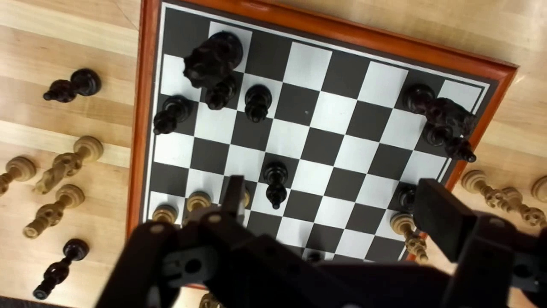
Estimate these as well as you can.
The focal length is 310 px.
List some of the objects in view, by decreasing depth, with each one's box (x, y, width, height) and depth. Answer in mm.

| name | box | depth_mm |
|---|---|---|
| black chess piece | [32, 239, 57, 61] | 412 |
| light wooden chess piece | [23, 184, 62, 55] | 378 |
| light wooden chess piece | [390, 213, 39, 50] | 366 |
| light wooden chess piece | [153, 204, 25, 20] | 366 |
| light wooden chess piece | [461, 170, 53, 43] | 365 |
| light wooden chess piece | [0, 156, 36, 40] | 363 |
| light wooden chess piece | [187, 192, 25, 20] | 358 |
| black chess piece | [397, 184, 20, 29] | 355 |
| light wooden chess piece | [33, 136, 70, 59] | 349 |
| light wooden chess piece | [502, 187, 45, 41] | 348 |
| black chess piece | [263, 162, 25, 47] | 340 |
| chess board | [129, 1, 377, 261] | 336 |
| black chess piece | [43, 68, 58, 35] | 314 |
| black chess piece | [153, 95, 39, 40] | 309 |
| black chess piece | [403, 84, 74, 52] | 303 |
| black chess piece | [422, 123, 54, 40] | 287 |
| black chess piece | [244, 85, 28, 38] | 287 |
| black chess piece | [205, 75, 32, 35] | 266 |
| black chess piece | [183, 32, 60, 57] | 203 |

